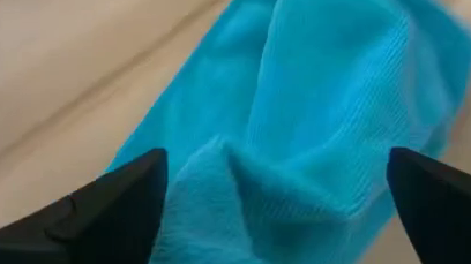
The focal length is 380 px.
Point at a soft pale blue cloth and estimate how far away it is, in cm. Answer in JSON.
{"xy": [319, 82], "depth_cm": 16.1}
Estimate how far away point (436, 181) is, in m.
0.09
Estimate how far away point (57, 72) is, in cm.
18.3
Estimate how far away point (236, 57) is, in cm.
19.8
